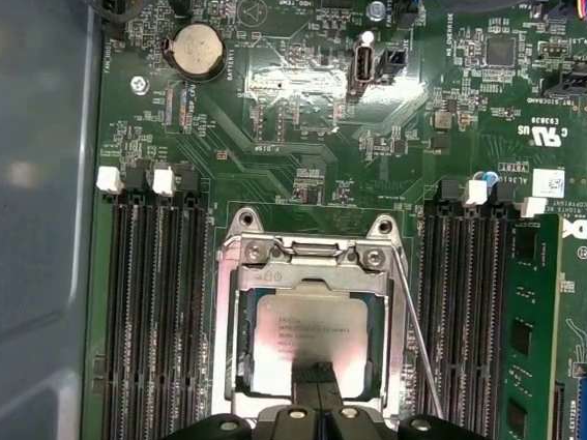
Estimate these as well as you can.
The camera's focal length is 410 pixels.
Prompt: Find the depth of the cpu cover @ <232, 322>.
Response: 16.3 centimetres or so.

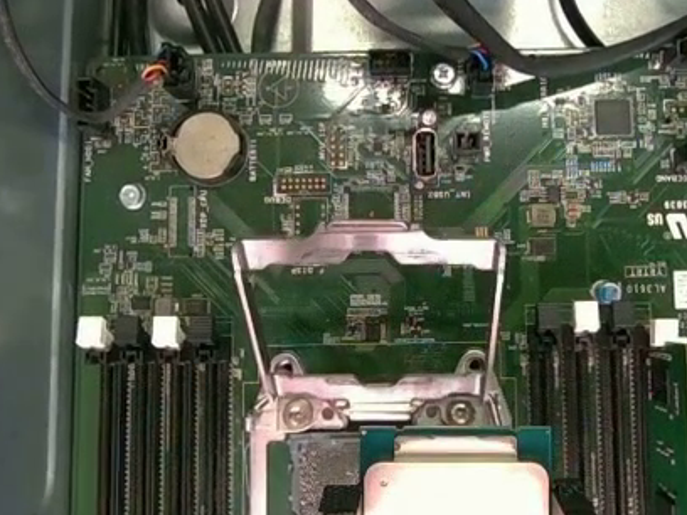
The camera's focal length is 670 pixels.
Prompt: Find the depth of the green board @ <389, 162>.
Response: 20.1 centimetres or so.

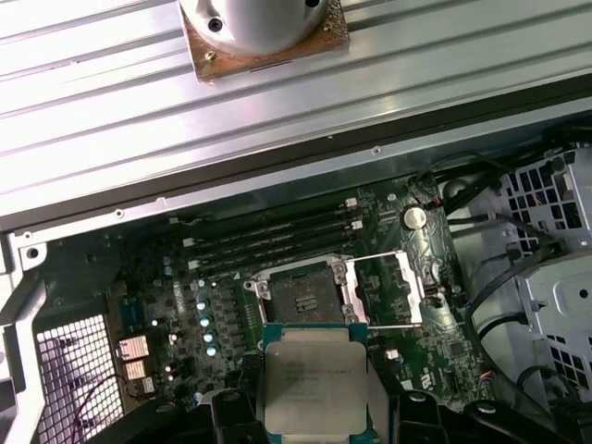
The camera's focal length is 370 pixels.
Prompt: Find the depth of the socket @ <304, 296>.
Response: 33.0 centimetres or so.

